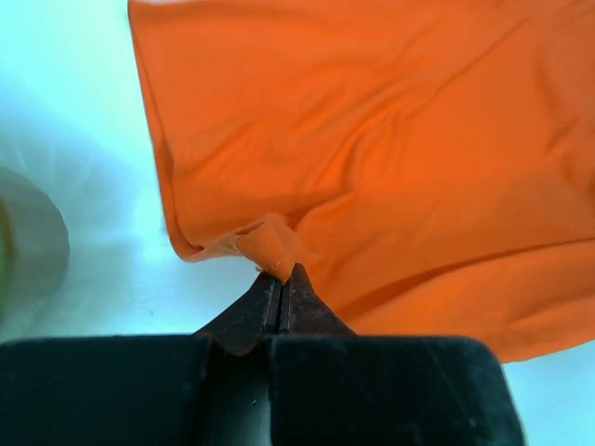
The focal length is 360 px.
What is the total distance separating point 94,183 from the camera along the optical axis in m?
0.305

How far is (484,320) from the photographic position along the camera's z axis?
0.394 m

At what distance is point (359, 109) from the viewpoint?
0.369 metres

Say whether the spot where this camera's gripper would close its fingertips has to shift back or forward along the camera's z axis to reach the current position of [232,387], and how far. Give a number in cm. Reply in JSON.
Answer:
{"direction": "back", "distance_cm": 9.9}

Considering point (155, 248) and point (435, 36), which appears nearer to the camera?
point (155, 248)

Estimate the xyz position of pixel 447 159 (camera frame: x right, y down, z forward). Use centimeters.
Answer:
(16.4, -7.6, 40.2)

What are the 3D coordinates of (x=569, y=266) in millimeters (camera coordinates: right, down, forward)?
(315, 44, 420)

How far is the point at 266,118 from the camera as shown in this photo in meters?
0.346

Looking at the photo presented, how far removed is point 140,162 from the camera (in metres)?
0.315

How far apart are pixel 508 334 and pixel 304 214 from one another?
26.5 centimetres

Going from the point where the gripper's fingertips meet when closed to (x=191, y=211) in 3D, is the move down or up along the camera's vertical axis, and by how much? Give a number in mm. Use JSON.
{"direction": "up", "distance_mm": 31}

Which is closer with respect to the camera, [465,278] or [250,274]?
[250,274]

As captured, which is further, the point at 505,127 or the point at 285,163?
the point at 505,127

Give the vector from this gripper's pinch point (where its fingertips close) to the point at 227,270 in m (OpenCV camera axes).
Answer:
(-0.061, 0.023, 0.185)

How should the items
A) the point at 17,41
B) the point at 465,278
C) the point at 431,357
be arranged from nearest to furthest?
the point at 431,357
the point at 17,41
the point at 465,278

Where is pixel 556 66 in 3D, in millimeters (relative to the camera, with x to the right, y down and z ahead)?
(317, -200, 445)

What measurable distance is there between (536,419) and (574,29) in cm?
48.2

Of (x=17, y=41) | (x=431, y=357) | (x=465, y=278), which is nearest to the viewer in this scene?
(x=431, y=357)

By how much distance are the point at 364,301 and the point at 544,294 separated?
0.221 metres

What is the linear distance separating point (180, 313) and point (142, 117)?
0.577ft

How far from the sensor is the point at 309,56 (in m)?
0.361

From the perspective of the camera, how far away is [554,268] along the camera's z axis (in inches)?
16.41

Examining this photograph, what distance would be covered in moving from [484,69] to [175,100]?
0.350 m

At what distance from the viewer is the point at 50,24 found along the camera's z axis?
29.7 cm

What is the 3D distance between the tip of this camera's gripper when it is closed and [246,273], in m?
0.197

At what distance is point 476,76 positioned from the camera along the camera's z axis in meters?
0.419

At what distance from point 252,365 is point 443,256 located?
1.237 feet
